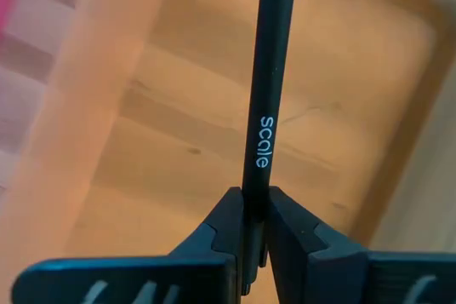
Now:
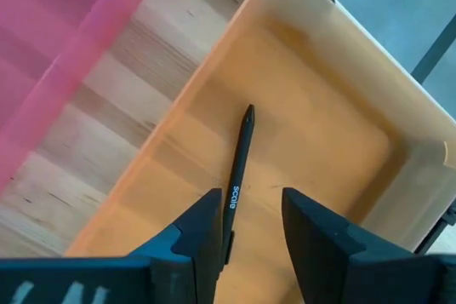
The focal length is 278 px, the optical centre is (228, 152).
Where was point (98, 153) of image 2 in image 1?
[49, 123]
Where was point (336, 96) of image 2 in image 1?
out of view
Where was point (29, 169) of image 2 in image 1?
out of view
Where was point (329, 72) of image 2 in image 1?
out of view
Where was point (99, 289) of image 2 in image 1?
on the gripper
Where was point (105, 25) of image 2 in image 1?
out of view
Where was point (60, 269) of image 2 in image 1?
on the gripper
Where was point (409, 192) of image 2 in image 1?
out of view
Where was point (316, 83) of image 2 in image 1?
out of view
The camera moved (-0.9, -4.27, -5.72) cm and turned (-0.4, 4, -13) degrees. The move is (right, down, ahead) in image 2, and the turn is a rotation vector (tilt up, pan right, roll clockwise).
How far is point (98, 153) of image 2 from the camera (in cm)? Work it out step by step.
In image 1: (49, 123)
Lens distortion: small
With the camera's turn undone = (49, 123) rotated by (0.4, -4, 13) degrees = (32, 76)
Parallax in y = 76 − 153 = -77 px
Pixels from centre = 76 − 152 = -76 px
Depth = (focal length × move down − pixels from centre × move ahead) ÷ parallax = (278 × (-4.27) − (-76) × (-5.72)) ÷ (-77) = (-1187.06 − 434.72) ÷ (-77) = -1621.78 ÷ (-77) = 21.1 cm
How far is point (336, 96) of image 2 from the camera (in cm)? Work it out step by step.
In image 1: out of view, so can't triangulate
Estimated depth ≈ 23.0 cm
